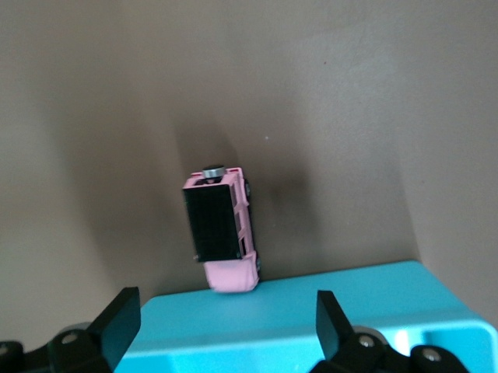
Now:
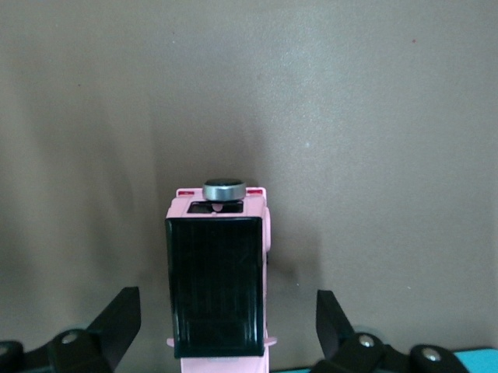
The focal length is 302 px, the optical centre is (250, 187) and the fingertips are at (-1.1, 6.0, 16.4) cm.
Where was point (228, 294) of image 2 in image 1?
[217, 226]
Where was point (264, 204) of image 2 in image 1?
[239, 176]
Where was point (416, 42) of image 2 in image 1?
[327, 63]
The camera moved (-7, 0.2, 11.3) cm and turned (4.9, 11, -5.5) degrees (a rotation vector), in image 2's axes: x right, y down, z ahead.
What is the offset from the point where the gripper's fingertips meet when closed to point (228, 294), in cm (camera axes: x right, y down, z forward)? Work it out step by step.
Match in image 1: (217, 226)
Lens distortion: small
With the camera's turn undone = (217, 226) rotated by (-4.9, -11, 5.5) degrees = (150, 248)
Shift in x = 150 − 228 = -78 px
Pixels from centre = 150 − 250 = -100 px
Depth = (focal length × move right − pixels from centre × move ahead) ÷ shift = (302 × (-7) − (-100) × 11.3) ÷ (-78) = (-2114 − (-1130)) ÷ (-78) = -984 ÷ (-78) = 12.6 cm
Right of the camera = (x − centre x) × depth ÷ focal length = (228 − 250) × 12.6 ÷ 302 = -0.9 cm
Down from the camera = (y − centre y) × depth ÷ focal length = (294 − 187) × 12.6 ÷ 302 = 4.5 cm
From the fingertips = (right, down, depth) − fingertips = (-0.9, 4.5, 12.6) − (-1.1, 6.0, 16.4) = (0.2, -1.5, -3.8) cm
Between the fingers? no
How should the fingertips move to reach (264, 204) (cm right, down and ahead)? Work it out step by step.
Match in image 1: (239, 176)
Lens distortion: small
With the camera's turn undone = (239, 176) rotated by (-4.9, -11, 5.5) degrees = (180, 198)
Shift in x = 180 − 264 = -84 px
Pixels from centre = 180 − 250 = -70 px
Depth = (focal length × move right − pixels from centre × move ahead) ÷ shift = (302 × (-7) − (-70) × 11.3) ÷ (-84) = (-2114 − (-791)) ÷ (-84) = -1323 ÷ (-84) = 15.8 cm
Right of the camera = (x − centre x) × depth ÷ focal length = (264 − 250) × 15.8 ÷ 302 = 0.7 cm
Down from the camera = (y − centre y) × depth ÷ focal length = (204 − 187) × 15.8 ÷ 302 = 0.9 cm
From the fingertips = (right, down, depth) − fingertips = (0.7, 0.9, 15.8) − (-1.1, 6.0, 16.4) = (1.8, -5.1, -0.6) cm
Between the fingers? no
